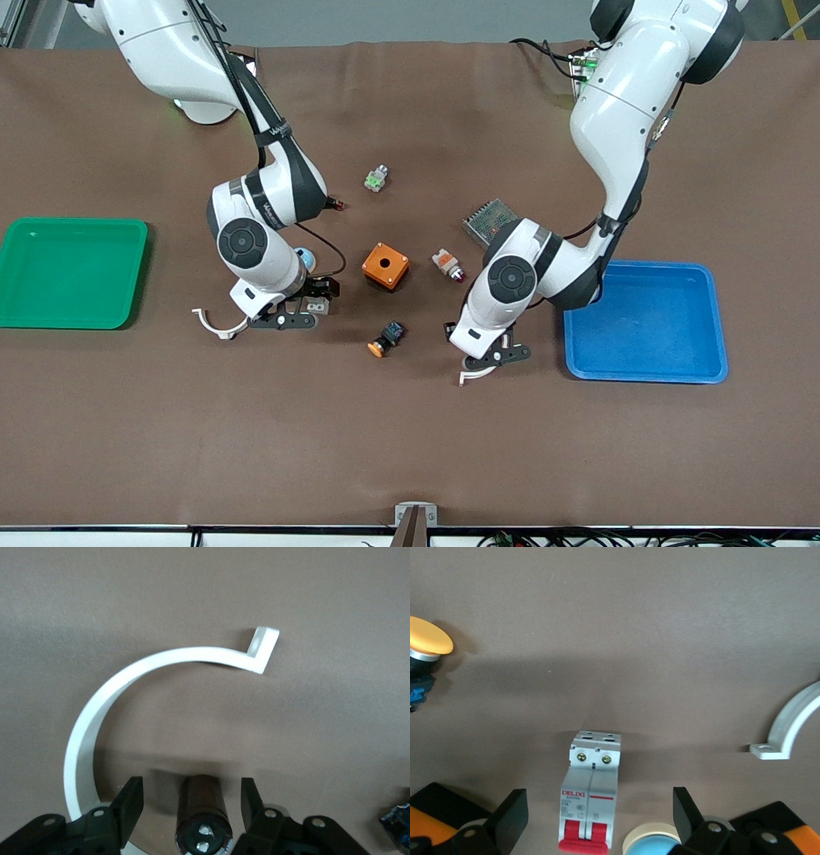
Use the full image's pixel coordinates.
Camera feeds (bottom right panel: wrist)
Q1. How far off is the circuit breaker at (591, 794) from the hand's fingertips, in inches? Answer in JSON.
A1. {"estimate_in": 0.3}

